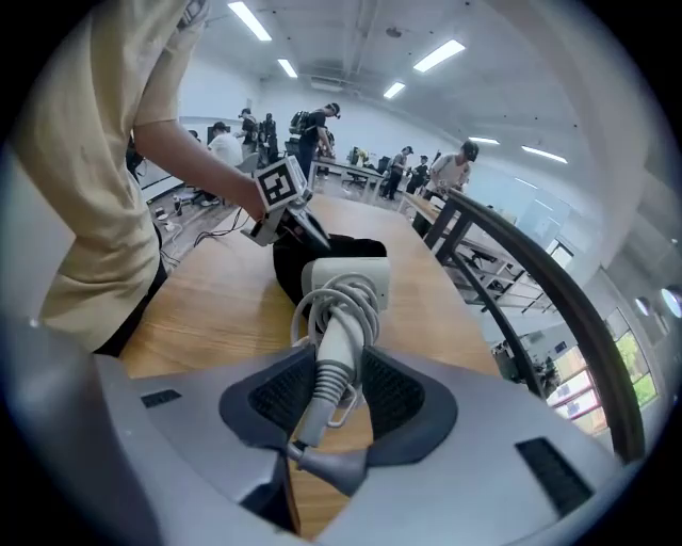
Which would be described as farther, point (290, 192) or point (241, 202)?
point (241, 202)

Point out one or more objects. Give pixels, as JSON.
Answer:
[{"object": "white hair dryer", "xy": [343, 283]}]

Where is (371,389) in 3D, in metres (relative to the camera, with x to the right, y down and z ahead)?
(0.022, 0.085, 0.096)

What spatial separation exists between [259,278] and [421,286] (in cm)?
42.4

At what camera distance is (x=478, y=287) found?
0.476 meters

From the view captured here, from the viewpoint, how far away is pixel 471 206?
519 mm

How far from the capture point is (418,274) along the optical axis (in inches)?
18.72

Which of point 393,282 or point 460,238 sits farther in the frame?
point 460,238

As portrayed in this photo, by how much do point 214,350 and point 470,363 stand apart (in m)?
0.500

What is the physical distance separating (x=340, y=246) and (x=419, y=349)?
259mm

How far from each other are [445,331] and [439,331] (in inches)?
0.82

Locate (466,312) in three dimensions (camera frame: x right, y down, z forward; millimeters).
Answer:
(369, 130, 392)

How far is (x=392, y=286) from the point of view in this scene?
1.340ft

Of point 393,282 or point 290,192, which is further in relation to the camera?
point 393,282

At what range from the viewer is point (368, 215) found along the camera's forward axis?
74.8 cm

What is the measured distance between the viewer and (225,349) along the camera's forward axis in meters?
0.202

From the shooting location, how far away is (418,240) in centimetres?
67.5

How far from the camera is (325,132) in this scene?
2164 mm
